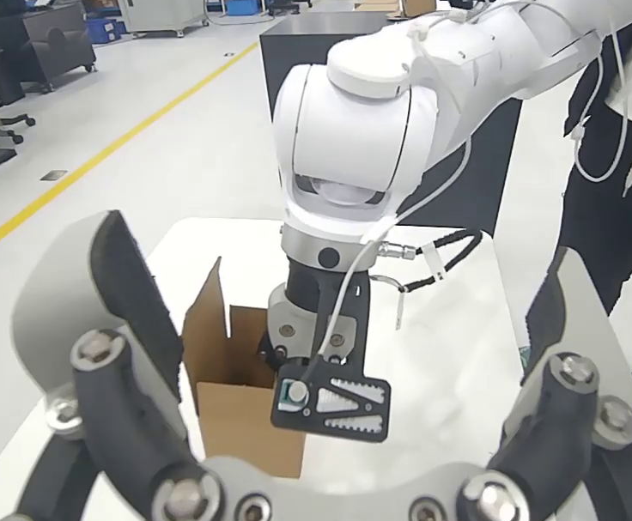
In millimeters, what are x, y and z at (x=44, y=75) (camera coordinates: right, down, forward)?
(-2419, -1638, 3544)

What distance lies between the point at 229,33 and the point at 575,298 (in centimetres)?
594.9

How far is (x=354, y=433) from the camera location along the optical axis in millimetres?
235

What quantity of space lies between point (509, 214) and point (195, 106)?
8.121ft

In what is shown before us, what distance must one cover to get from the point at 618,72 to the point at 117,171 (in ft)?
8.089

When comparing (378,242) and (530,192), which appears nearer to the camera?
(378,242)

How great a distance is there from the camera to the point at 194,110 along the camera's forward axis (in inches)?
122.50

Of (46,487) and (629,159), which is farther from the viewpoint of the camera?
(629,159)

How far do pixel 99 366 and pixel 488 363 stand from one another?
1.690 ft

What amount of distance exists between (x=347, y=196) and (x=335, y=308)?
3.09 inches

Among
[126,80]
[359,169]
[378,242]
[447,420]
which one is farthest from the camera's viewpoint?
[126,80]

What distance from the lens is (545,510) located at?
0.062 m

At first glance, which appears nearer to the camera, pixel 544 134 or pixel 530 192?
pixel 530 192

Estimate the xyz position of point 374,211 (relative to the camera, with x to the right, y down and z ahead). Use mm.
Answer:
(41, -34, 282)

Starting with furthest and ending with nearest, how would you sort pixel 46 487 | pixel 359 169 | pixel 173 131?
pixel 173 131
pixel 359 169
pixel 46 487

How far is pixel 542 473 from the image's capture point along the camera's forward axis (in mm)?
66

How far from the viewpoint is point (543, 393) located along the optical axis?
0.076 meters

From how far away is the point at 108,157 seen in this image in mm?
2563

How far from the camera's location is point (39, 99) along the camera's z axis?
3586 mm

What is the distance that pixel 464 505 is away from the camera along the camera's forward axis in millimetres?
58

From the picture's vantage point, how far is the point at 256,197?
82.71 inches

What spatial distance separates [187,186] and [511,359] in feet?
6.594

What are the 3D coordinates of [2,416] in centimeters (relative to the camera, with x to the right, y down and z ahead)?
(-92.3, 46.0, 123.9)
